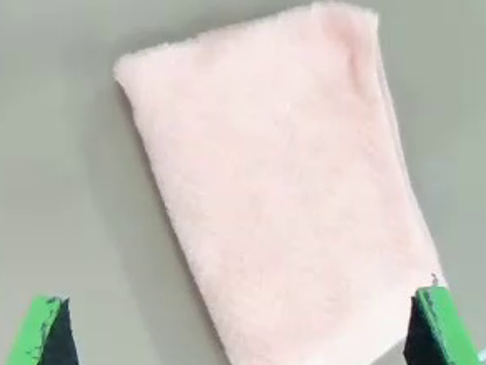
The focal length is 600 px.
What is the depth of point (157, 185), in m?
0.424
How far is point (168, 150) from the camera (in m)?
0.378
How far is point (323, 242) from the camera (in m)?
0.413
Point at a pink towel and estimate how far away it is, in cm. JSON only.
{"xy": [265, 117], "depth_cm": 40.0}
